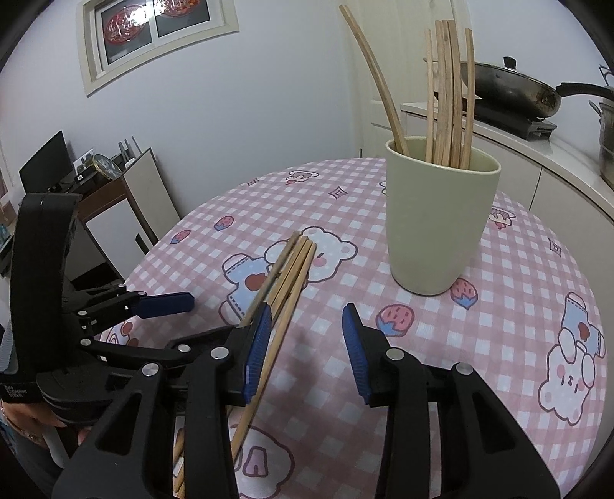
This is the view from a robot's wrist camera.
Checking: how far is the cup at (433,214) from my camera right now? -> Approximately 0.113 m
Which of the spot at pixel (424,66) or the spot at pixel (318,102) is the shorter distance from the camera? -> The spot at pixel (424,66)
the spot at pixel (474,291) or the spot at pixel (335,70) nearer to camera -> The spot at pixel (474,291)
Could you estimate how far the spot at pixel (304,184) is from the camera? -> Approximately 0.333 m
